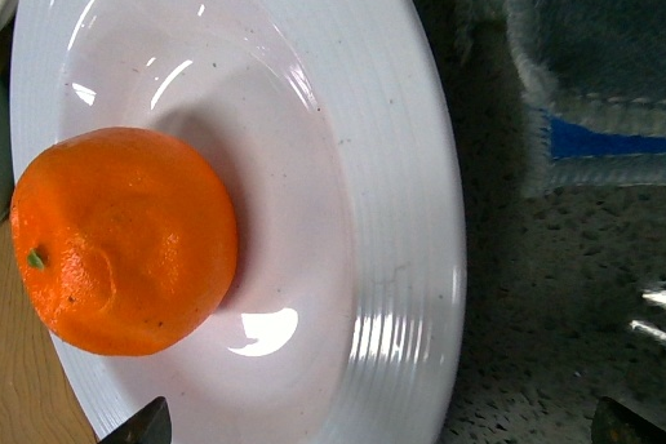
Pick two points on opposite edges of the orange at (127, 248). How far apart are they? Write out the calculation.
Actual size ≈ 6.8 cm
Edge pixels: (104, 130), (148, 352)
Size in the image = √((148 − 104)² + (352 − 130)²) = 226 px
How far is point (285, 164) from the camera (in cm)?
15.5
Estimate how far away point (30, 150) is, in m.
0.214
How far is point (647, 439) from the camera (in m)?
0.088
